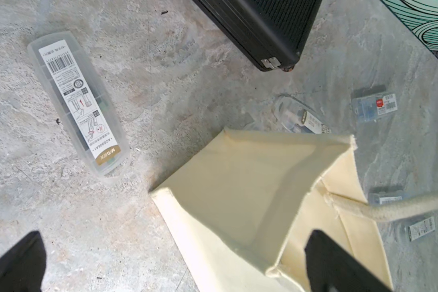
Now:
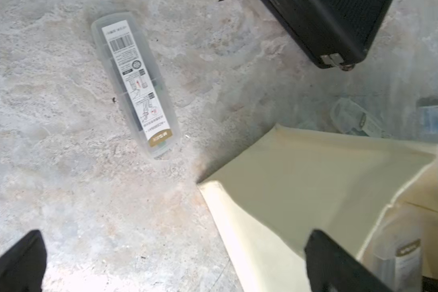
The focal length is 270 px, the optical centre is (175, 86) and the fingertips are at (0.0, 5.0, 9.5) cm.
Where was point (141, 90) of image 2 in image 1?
[85, 109]
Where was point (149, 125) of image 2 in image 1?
[96, 144]
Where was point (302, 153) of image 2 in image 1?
[244, 155]
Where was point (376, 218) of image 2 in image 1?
[298, 207]
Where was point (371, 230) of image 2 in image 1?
[295, 218]
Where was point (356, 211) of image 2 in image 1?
[284, 202]
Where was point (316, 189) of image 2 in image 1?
[254, 189]
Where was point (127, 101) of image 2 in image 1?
[71, 121]
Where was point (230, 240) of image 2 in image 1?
[184, 246]
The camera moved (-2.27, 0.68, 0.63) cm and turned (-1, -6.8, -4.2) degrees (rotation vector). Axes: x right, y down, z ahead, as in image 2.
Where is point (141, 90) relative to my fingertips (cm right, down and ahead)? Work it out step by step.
Match in image 1: (85, 109)
Lens distortion: small
With the camera's turn undone = (85, 109) rotated by (1, 6.8, 4.2) degrees = (118, 98)
Disparity in x = 118 - 141 = -23 px
Pixels from centre = 118 - 175 = -57 px
Depth = (focal length · move right - pixels from centre · move ahead) / disparity = (270 · (-2.27) - (-57) · 0.63) / (-23) = (-612.9 - (-35.91)) / (-23) = -576.99 / (-23) = 25.1 cm
Right of the camera = (x - centre x) · depth / focal length = (141 - 175) · 25.1 / 270 = -3.2 cm
Down from the camera = (y - centre y) · depth / focal length = (90 - 86) · 25.1 / 270 = 0.4 cm
From the fingertips = (right, down, depth) - fingertips = (-3.2, 0.4, 25.1) - (0.0, 5.0, 9.5) = (-3.2, -4.6, 15.6) cm
Would closing now pinch that exact spot? no
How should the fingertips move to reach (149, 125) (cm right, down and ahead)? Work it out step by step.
Match in image 1: (96, 144)
Lens distortion: small
With the camera's turn undone = (96, 144) rotated by (1, 6.8, 4.2) degrees = (126, 133)
Disparity in x = 126 - 149 = -23 px
Pixels from centre = 126 - 175 = -49 px
Depth = (focal length · move right - pixels from centre · move ahead) / disparity = (270 · (-2.27) - (-49) · 0.63) / (-23) = (-612.9 - (-30.87)) / (-23) = -582.03 / (-23) = 25.3 cm
Right of the camera ≈ -2.4 cm
Down from the camera ≈ 3.4 cm
From the fingertips = (right, down, depth) - fingertips = (-2.4, 3.4, 25.3) - (0.0, 5.0, 9.5) = (-2.4, -1.6, 15.8) cm
Would closing now pinch that exact spot? no
